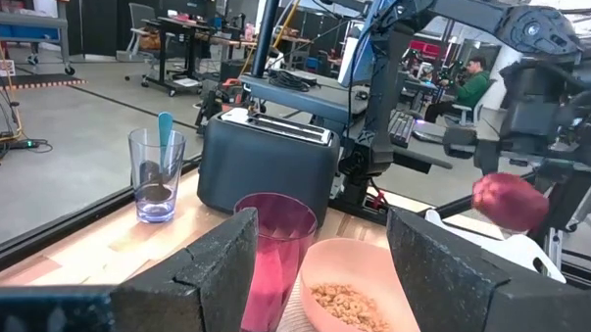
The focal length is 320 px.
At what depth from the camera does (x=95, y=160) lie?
91.38 inches

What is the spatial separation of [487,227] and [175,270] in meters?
0.826

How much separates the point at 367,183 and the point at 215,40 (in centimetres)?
439.2

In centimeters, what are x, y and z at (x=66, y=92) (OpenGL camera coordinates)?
(-256.5, 82.2, -350.6)

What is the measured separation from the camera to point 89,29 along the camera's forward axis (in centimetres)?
447.0

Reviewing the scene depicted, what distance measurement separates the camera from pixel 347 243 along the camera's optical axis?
0.484 metres

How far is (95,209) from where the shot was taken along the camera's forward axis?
0.511m

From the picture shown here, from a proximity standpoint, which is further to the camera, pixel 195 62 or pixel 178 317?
pixel 195 62

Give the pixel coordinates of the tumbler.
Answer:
(271, 251)

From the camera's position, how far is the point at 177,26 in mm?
4187

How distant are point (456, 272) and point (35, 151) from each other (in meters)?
2.921

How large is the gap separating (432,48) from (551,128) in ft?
14.296

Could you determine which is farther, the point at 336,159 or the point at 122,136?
the point at 122,136

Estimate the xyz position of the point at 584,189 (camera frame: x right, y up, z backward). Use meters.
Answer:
(0.494, -0.040, -0.539)

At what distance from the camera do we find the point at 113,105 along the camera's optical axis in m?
3.454

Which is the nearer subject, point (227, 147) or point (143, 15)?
point (227, 147)

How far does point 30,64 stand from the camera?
12.444ft

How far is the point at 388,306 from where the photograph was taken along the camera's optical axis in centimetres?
45.3

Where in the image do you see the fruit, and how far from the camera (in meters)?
[509,199], 0.342 meters
